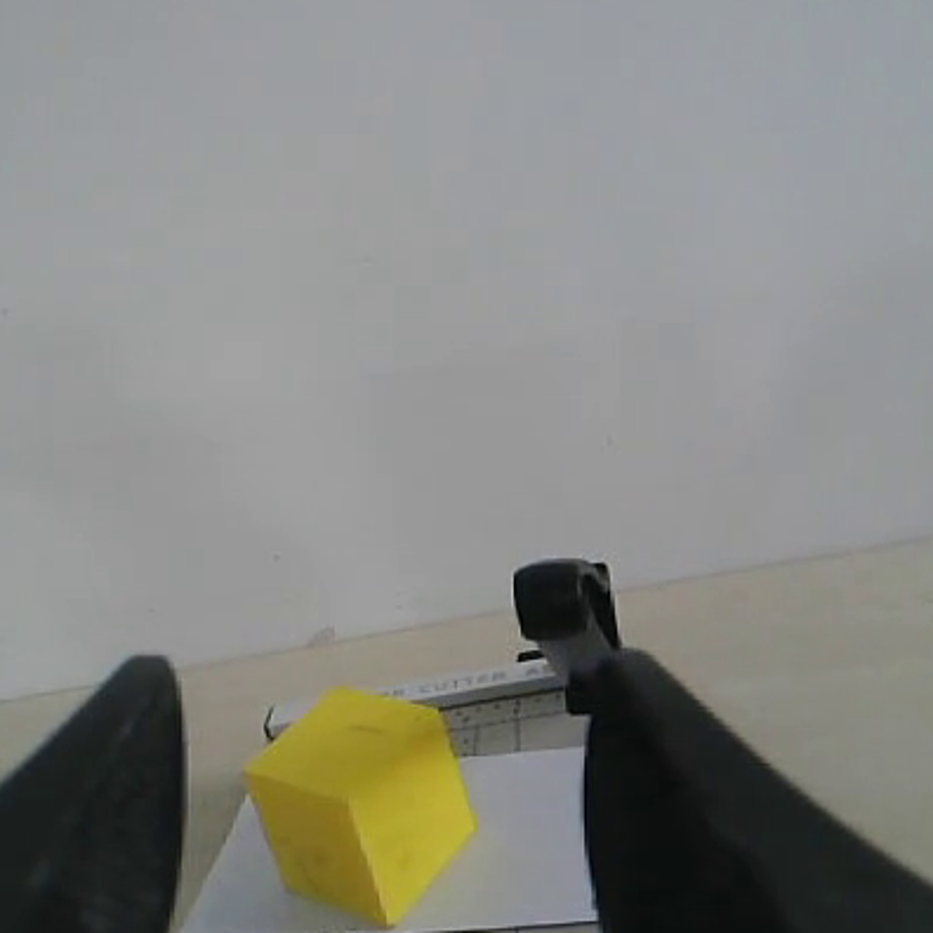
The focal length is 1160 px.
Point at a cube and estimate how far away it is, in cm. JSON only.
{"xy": [359, 792], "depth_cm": 44.4}
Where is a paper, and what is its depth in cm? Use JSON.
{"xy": [521, 872], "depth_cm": 46.8}
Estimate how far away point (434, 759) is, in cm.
47.4
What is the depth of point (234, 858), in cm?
52.6
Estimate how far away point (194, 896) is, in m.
0.51
